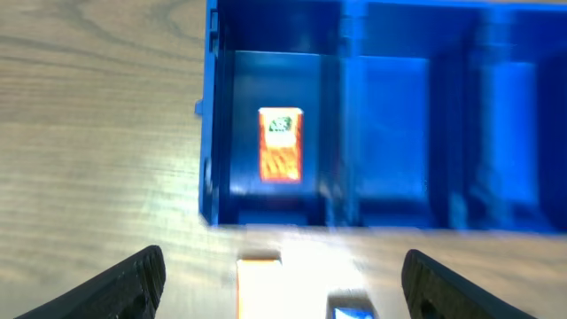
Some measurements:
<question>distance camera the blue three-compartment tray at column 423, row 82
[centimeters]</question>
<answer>About 27.3 cm.</answer>
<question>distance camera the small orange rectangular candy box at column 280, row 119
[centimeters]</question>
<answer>About 23.0 cm.</answer>
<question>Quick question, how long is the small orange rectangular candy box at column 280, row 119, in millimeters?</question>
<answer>around 60 mm</answer>
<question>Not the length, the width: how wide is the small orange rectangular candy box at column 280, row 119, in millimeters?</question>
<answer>The small orange rectangular candy box at column 280, row 119: about 33 mm.</answer>
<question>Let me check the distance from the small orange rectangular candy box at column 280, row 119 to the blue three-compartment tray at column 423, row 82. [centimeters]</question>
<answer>Roughly 15.0 cm.</answer>
